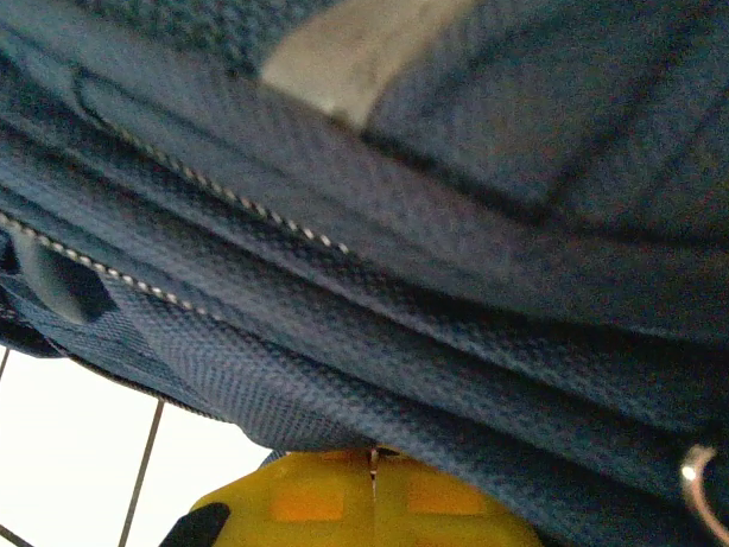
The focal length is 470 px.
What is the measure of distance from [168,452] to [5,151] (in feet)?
0.484

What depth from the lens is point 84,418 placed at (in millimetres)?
191

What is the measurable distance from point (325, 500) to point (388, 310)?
0.033 m

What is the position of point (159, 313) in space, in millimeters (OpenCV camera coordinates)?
(-27, 5, 61)

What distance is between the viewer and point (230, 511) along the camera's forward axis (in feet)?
0.200

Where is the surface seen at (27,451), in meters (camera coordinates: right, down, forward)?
(-0.146, 0.077, 0.199)

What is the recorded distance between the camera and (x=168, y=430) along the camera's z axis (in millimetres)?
174

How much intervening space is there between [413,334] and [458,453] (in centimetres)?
1.6

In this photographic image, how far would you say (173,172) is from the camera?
5.3 cm

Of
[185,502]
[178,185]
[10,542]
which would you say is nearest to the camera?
[178,185]

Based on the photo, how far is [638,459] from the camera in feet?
0.176

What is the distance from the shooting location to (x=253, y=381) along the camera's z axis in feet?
0.201

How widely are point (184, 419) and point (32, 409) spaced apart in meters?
0.086

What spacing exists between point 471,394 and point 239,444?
0.422ft

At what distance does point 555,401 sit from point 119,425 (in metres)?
0.181

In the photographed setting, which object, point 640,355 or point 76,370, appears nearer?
point 640,355

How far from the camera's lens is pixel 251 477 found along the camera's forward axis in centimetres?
7.1

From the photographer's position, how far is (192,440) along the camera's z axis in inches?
6.65

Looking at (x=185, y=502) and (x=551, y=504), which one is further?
(x=185, y=502)

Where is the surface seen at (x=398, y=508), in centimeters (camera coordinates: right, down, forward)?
(0.4, 3.1, 6.1)

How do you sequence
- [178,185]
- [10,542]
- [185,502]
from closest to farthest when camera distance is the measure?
[178,185] < [185,502] < [10,542]

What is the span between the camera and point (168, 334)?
6.1 centimetres

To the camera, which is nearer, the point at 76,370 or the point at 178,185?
the point at 178,185
